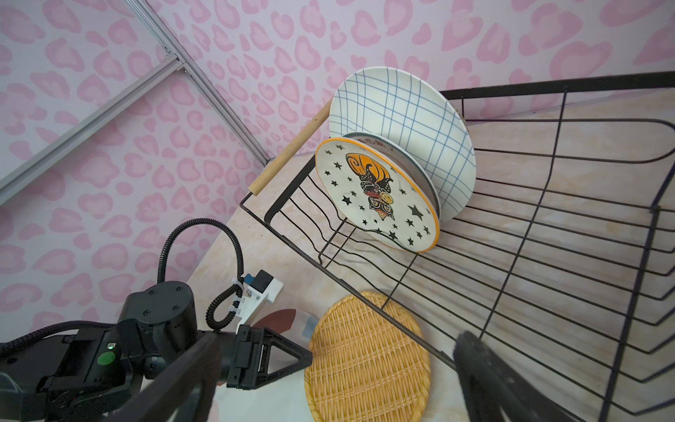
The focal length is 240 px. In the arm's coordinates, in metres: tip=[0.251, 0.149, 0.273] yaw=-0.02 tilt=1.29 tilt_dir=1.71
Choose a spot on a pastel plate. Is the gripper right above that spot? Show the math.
Pastel plate: pixel (371, 189)
Spot straight below the gripper: (448, 420)
Gap right in the picture ≈ -0.010 m
Gap up in the picture ≈ 0.243 m
Picture right, in the arm's axes = (cos(yaw), sin(yaw)) = (cos(-0.02), sin(-0.02)) = (1.000, -0.020)
Picture up, in the arm's axes = (-sin(yaw), cos(yaw)) = (0.020, 1.000)
Move = gap right × picture right + gap up × picture up = -0.010 × (1.000, -0.020) + 0.243 × (0.020, 1.000) = (-0.005, 0.243) m
Target = tip + move = (0.251, 0.149) + (-0.005, 0.243) = (0.246, 0.392) m
Length of the move = √((-0.005)² + 0.243²) = 0.243 m
Lined up (within 0.02 m)? 0.243 ≥ 0.02, so no
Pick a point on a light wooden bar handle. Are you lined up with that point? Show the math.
Light wooden bar handle: pixel (275, 166)
Spot straight below the gripper: (448, 420)
Gap right in the picture ≈ -0.140 m
Gap up in the picture ≈ 0.291 m
Picture right, in the arm's axes = (cos(yaw), sin(yaw)) = (cos(-0.02), sin(-0.02)) = (1.000, -0.020)
Picture up, in the arm's axes = (-sin(yaw), cos(yaw)) = (0.020, 1.000)
Move = gap right × picture right + gap up × picture up = -0.140 × (1.000, -0.020) + 0.291 × (0.020, 1.000) = (-0.134, 0.294) m
Target = tip + move = (0.251, 0.149) + (-0.134, 0.294) = (0.117, 0.443) m
Length of the move = √((-0.134)² + 0.294²) = 0.323 m
Lined up (within 0.02 m)? 0.323 ≥ 0.02, so no
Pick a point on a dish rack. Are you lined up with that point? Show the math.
Dish rack: pixel (547, 270)
Spot straight below the gripper: (448, 420)
Gap right in the picture ≈ 0.162 m
Gap up in the picture ≈ 0.129 m
Picture right, in the arm's axes = (cos(yaw), sin(yaw)) = (cos(-0.02), sin(-0.02)) = (1.000, -0.020)
Picture up, in the arm's axes = (-sin(yaw), cos(yaw)) = (0.020, 1.000)
Move = gap right × picture right + gap up × picture up = 0.162 × (1.000, -0.020) + 0.129 × (0.020, 1.000) = (0.165, 0.126) m
Target = tip + move = (0.251, 0.149) + (0.165, 0.126) = (0.416, 0.275) m
Length of the move = √(0.165² + 0.126²) = 0.208 m
Lined up (within 0.02 m)? 0.208 ≥ 0.02, so no
